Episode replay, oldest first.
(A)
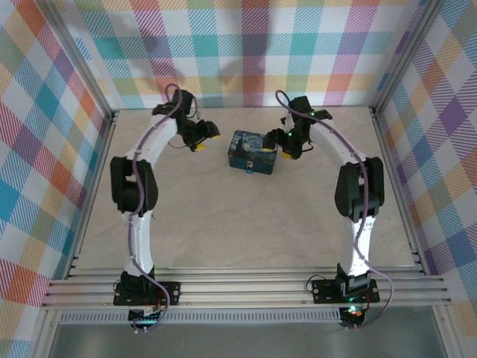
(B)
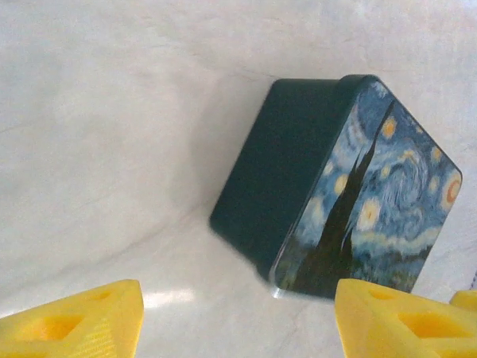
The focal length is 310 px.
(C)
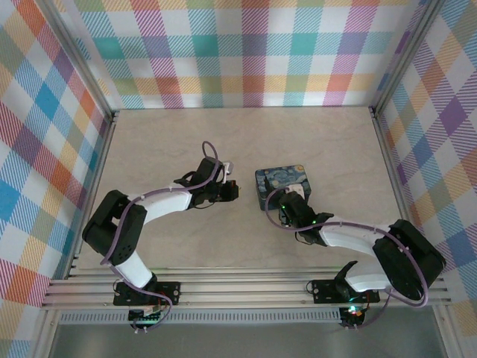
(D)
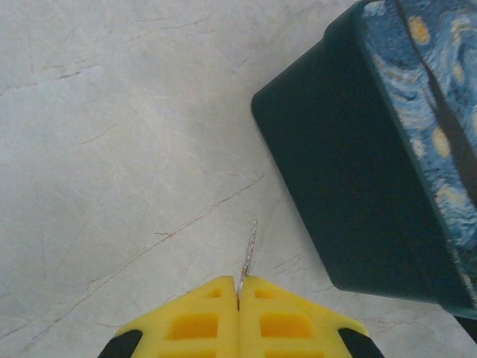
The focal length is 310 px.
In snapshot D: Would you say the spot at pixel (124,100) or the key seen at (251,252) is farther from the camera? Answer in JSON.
{"result": "key seen at (251,252)"}
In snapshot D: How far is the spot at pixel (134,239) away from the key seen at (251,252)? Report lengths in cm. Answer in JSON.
{"result_cm": 6.2}
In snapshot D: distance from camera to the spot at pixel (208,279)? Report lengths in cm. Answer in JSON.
{"result_cm": 15.2}
